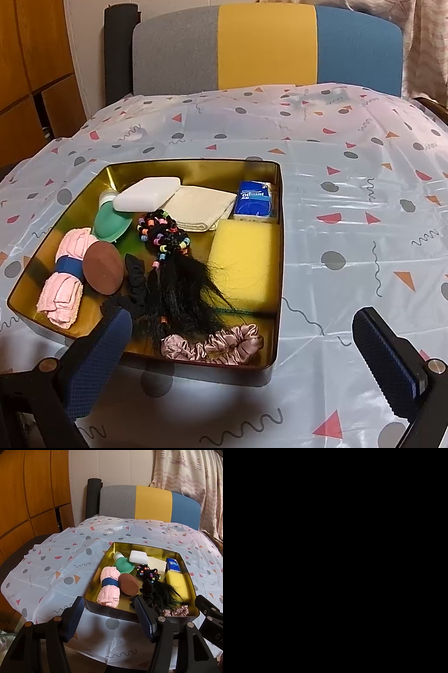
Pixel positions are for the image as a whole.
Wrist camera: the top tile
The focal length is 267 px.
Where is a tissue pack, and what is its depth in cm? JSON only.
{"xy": [255, 199], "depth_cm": 33.3}
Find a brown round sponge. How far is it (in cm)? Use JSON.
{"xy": [104, 269], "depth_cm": 24.6}
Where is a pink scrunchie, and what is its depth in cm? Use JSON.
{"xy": [214, 344], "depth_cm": 20.7}
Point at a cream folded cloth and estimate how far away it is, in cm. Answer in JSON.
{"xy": [203, 205], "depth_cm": 33.5}
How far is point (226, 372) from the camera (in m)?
0.170
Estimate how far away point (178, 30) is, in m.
0.823
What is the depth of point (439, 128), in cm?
58.4
